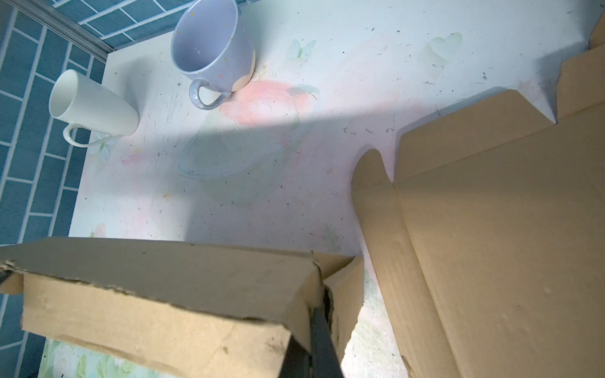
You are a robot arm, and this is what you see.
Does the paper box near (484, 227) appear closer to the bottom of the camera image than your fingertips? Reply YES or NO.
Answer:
NO
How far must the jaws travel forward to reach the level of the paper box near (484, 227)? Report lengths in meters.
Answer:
About 0.118 m
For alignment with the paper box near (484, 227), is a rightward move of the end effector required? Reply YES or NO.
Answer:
YES
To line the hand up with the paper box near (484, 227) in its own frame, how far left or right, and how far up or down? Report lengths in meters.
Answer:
Right: 0.182 m, down: 0.035 m
